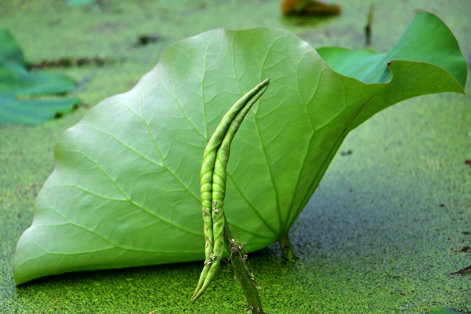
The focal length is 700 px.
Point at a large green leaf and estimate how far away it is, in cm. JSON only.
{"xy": [175, 124], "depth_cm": 71.7}
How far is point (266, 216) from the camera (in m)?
0.745
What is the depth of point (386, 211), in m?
0.874
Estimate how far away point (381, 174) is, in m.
0.968
